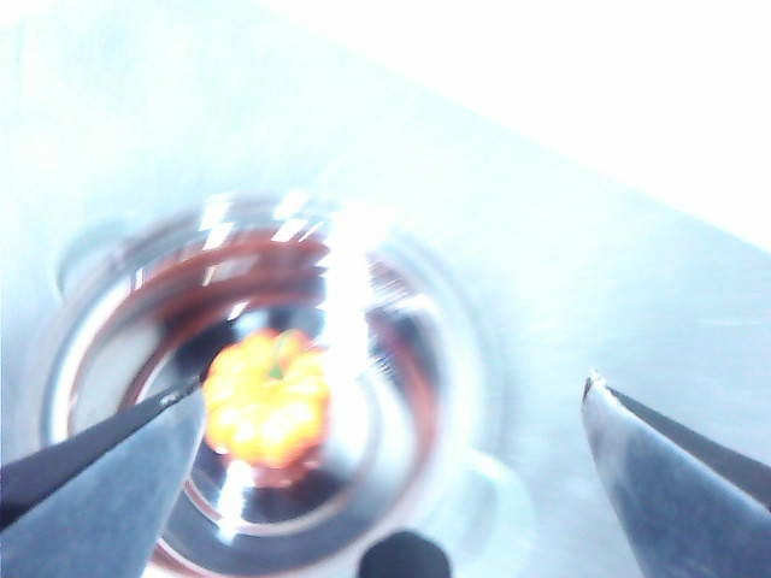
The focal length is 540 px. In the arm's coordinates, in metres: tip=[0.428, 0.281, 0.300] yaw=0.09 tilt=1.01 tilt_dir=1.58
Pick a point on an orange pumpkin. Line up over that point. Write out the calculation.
Orange pumpkin: pixel (268, 399)
Where the gripper would land: (341, 543)
Gap right in the picture ≈ -0.047 m
Gap up in the picture ≈ 0.070 m
Picture right, in the arm's axes = (cos(yaw), sin(yaw)) = (cos(0.09), sin(0.09)) = (0.996, 0.090)
Picture up, in the arm's axes = (-sin(yaw), cos(yaw)) = (-0.090, 0.996)
Move = gap right * picture right + gap up * picture up = -0.047 * (0.996, 0.090) + 0.070 * (-0.090, 0.996) = (-0.053, 0.065) m
Target = tip + move = (0.428, 0.281) + (-0.053, 0.065) = (0.375, 0.346) m
Length of the move = sqrt((-0.053)^2 + 0.065^2) = 0.084 m
Lined up before the move (within 0.02 m)? 0.084 >= 0.02, so no
